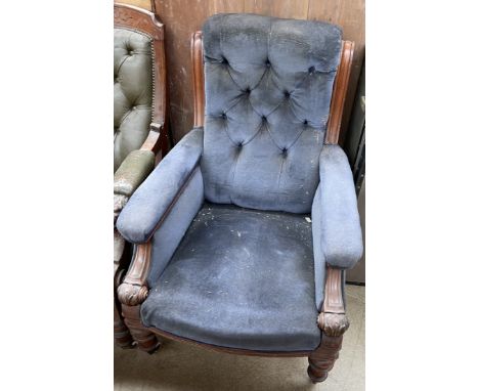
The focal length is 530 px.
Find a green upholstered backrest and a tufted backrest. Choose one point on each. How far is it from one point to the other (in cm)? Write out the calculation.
Green upholstered backrest: pixel (131, 91), depth ≈ 180.2 cm
Tufted backrest: pixel (265, 109), depth ≈ 168.3 cm
Difference across the image ≈ 45.9 cm
Depth difference = 180.2 − 168.3 = 11.9 cm
Distance = √(difference across the image² + depth difference²) = √(45.9² + 11.9²) = 47.4 cm
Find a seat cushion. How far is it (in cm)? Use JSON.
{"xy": [240, 281], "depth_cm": 150.0}
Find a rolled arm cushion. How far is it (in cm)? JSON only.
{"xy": [337, 211], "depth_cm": 144.1}
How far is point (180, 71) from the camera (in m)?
1.876
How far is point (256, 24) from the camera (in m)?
1.577
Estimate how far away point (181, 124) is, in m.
2.003
